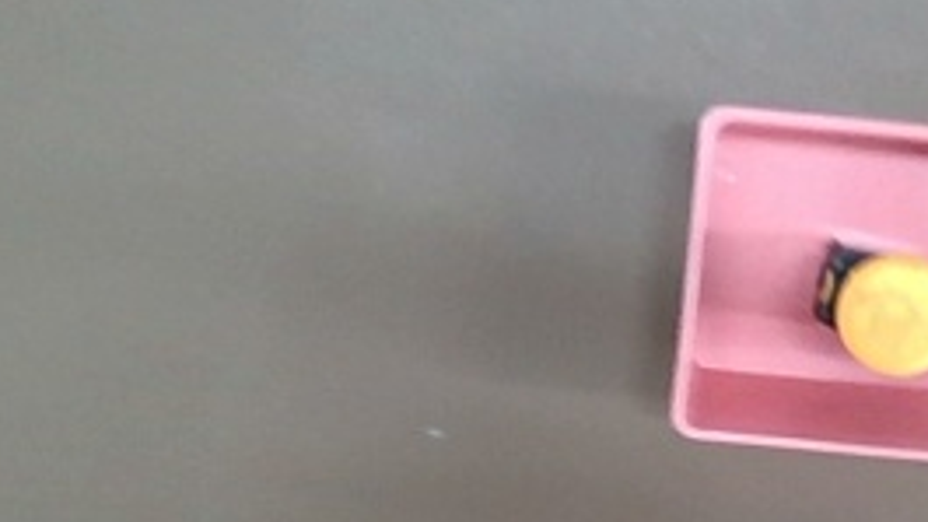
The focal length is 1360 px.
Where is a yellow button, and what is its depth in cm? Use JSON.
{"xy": [898, 313], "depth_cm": 43.0}
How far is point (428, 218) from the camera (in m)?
0.506
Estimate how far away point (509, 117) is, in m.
0.500
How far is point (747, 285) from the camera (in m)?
0.512
